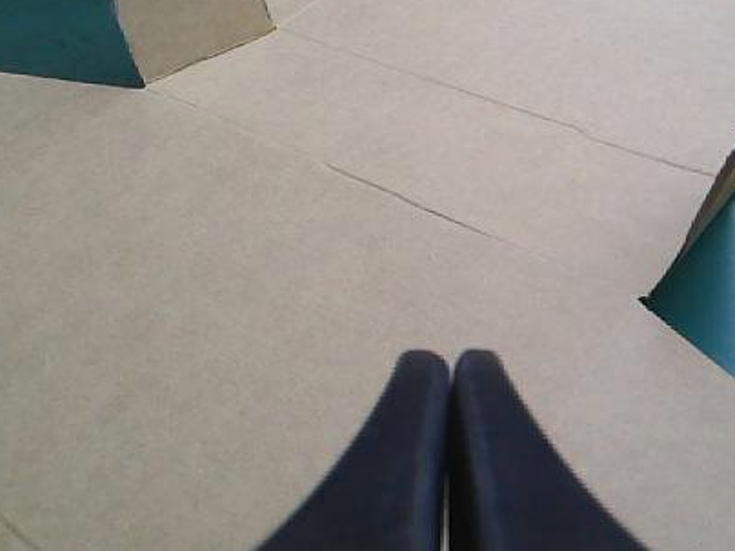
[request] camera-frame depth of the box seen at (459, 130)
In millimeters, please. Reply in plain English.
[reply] Estimated at 435 millimetres.
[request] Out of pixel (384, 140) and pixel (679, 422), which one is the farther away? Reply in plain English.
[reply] Pixel (384, 140) is more distant.
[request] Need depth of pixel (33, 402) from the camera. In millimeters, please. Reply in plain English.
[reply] Estimated at 339 millimetres.
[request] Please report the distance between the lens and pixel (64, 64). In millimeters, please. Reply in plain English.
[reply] Pixel (64, 64) sits about 519 millimetres away.
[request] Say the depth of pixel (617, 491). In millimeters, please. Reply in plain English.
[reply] Roughly 291 millimetres from the viewpoint.
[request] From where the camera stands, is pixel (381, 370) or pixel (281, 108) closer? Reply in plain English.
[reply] It looks like pixel (381, 370) is nearer.
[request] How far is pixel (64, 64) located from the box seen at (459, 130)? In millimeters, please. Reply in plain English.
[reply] I get 238 millimetres.
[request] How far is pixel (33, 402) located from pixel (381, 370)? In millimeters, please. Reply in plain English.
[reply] They're about 124 millimetres apart.
